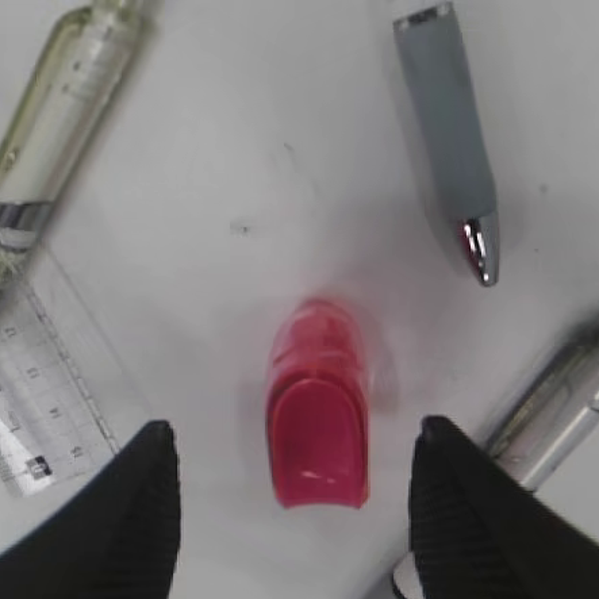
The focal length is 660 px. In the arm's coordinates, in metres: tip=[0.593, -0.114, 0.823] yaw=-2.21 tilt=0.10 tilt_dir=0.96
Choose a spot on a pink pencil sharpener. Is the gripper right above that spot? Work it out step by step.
Pink pencil sharpener: pixel (321, 407)
Where the gripper would land: (291, 433)
Gap right in the image ~ 0.006 m
Gap up in the image ~ 0.006 m
Image right, in the arm's axes = (cos(yaw), sin(yaw)) = (cos(-2.21), sin(-2.21)) = (-0.597, -0.803)
Image up, in the arm's axes = (-sin(yaw), cos(yaw)) = (0.803, -0.597)
Move = gap right * image right + gap up * image up = 0.006 * (-0.597, -0.803) + 0.006 * (0.803, -0.597) = (0.001, -0.008) m
New position = tip + move = (0.593, -0.114) + (0.001, -0.008) = (0.594, -0.122) m
Distance to move = sqrt(0.001**2 + (-0.008)**2) = 0.008 m
Lined up (within 0.02 m)? 0.008 < 0.02, so yes
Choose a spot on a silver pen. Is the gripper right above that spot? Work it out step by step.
Silver pen: pixel (579, 380)
Where the gripper would land: (291, 433)
Gap right in the image ~ 0.060 m
Gap up in the image ~ -0.002 m
Image right, in the arm's axes = (cos(yaw), sin(yaw)) = (cos(-2.21), sin(-2.21)) = (-0.597, -0.803)
Image up, in the arm's axes = (-sin(yaw), cos(yaw)) = (0.803, -0.597)
Move = gap right * image right + gap up * image up = 0.060 * (-0.597, -0.803) + (-0.002) * (0.803, -0.597) = (-0.037, -0.047) m
New position = tip + move = (0.593, -0.114) + (-0.037, -0.047) = (0.556, -0.161) m
Distance to move = sqrt((-0.037)**2 + (-0.047)**2) = 0.060 m
Lined up (within 0.02 m)? 0.060 >= 0.02, so no
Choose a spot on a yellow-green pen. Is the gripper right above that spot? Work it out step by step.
Yellow-green pen: pixel (53, 122)
Where the gripper would land: (291, 433)
Gap right in the image ~ -0.051 m
Gap up in the image ~ 0.050 m
Image right, in the arm's axes = (cos(yaw), sin(yaw)) = (cos(-2.21), sin(-2.21)) = (-0.597, -0.803)
Image up, in the arm's axes = (-sin(yaw), cos(yaw)) = (0.803, -0.597)
Move = gap right * image right + gap up * image up = -0.051 * (-0.597, -0.803) + 0.050 * (0.803, -0.597) = (0.071, 0.011) m
New position = tip + move = (0.593, -0.114) + (0.071, 0.011) = (0.664, -0.103) m
Distance to move = sqrt(0.071**2 + 0.011**2) = 0.072 m
Lined up (within 0.02 m)? 0.072 >= 0.02, so no
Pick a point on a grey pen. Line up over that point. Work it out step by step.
Grey pen: pixel (450, 122)
Where the gripper would land: (291, 433)
Gap right in the image ~ 0.028 m
Gap up in the image ~ 0.052 m
Image right, in the arm's axes = (cos(yaw), sin(yaw)) = (cos(-2.21), sin(-2.21)) = (-0.597, -0.803)
Image up, in the arm's axes = (-sin(yaw), cos(yaw)) = (0.803, -0.597)
Move = gap right * image right + gap up * image up = 0.028 * (-0.597, -0.803) + 0.052 * (0.803, -0.597) = (0.025, -0.054) m
New position = tip + move = (0.593, -0.114) + (0.025, -0.054) = (0.618, -0.168) m
Distance to move = sqrt(0.025**2 + (-0.054)**2) = 0.060 m
Lined up before the move (within 0.02 m)? 0.060 >= 0.02, so no
